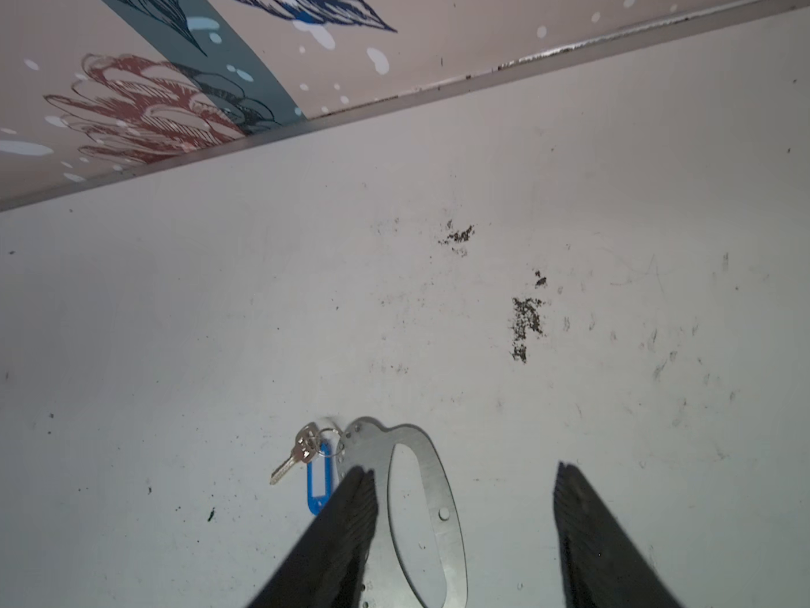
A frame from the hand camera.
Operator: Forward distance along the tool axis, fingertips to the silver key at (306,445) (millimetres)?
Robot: 161 mm
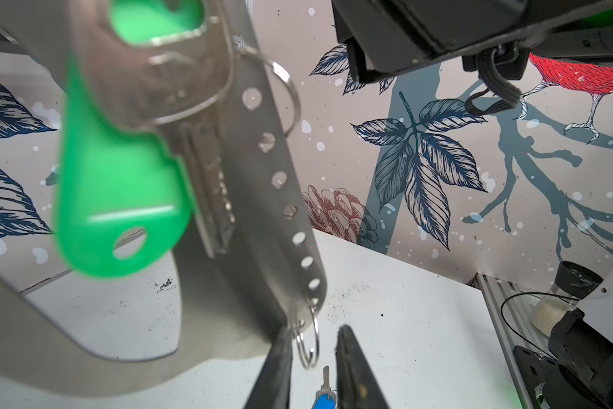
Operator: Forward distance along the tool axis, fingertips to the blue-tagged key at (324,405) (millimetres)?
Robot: 115 mm
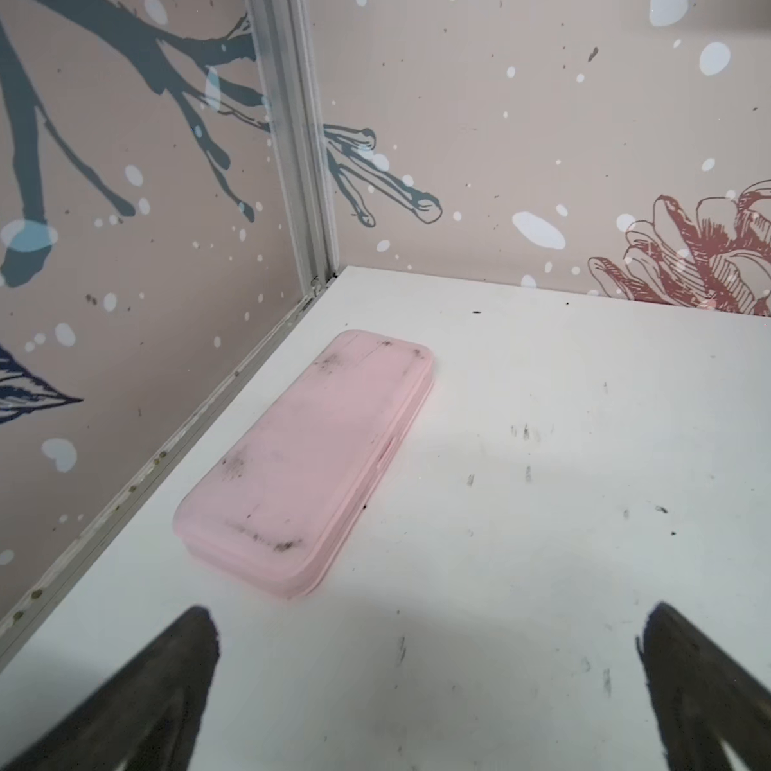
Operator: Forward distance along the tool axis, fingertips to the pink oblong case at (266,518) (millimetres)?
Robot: 119 mm
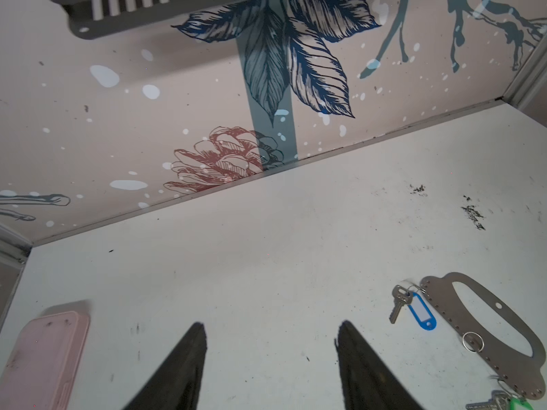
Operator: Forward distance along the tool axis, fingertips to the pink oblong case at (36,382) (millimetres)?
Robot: 111 mm
